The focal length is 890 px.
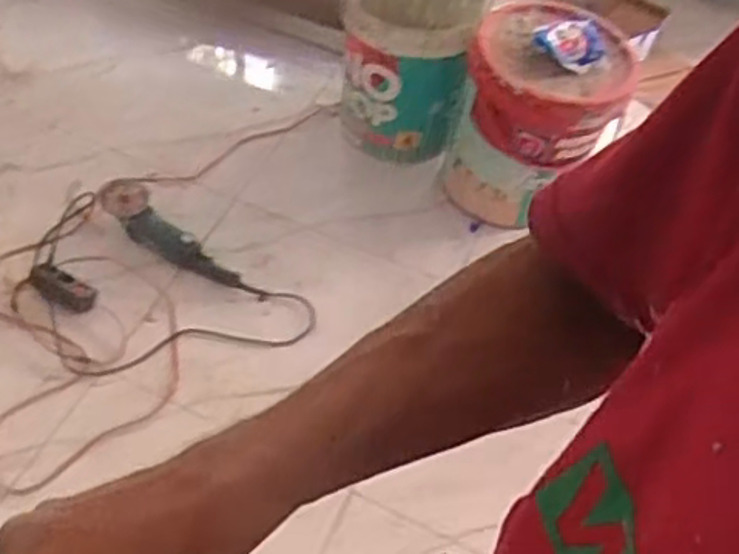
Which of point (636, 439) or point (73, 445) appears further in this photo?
point (73, 445)

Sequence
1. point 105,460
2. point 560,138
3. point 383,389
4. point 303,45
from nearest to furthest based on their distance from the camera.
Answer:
point 383,389 < point 105,460 < point 560,138 < point 303,45

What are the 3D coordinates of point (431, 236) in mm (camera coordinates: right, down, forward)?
(129, -89, 1968)

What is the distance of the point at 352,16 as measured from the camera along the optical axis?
6.201 ft

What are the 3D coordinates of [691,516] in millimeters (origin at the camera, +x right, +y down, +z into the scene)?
(91, 68, 276)

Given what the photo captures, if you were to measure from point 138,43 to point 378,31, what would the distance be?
1.077 metres

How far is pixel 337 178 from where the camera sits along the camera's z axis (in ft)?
6.838

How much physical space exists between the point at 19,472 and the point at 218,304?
507 mm

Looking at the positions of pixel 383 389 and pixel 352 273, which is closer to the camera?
pixel 383 389

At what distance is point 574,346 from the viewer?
42.1 cm

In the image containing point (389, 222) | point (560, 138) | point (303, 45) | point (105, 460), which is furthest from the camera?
point (303, 45)

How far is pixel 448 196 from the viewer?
195.2 centimetres

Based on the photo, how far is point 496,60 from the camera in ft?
5.846

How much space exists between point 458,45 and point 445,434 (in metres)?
1.543

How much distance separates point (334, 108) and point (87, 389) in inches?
38.73

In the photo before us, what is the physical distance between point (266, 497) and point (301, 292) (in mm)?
1470

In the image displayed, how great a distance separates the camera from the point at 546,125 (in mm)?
1748

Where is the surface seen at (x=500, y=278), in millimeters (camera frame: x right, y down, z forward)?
(59, 0, 424)

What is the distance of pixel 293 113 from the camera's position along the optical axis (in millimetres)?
2223

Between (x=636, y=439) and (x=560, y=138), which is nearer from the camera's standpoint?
(x=636, y=439)

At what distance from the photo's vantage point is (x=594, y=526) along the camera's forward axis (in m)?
0.337

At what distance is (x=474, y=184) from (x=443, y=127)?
22.5 cm

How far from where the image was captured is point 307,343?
5.787ft
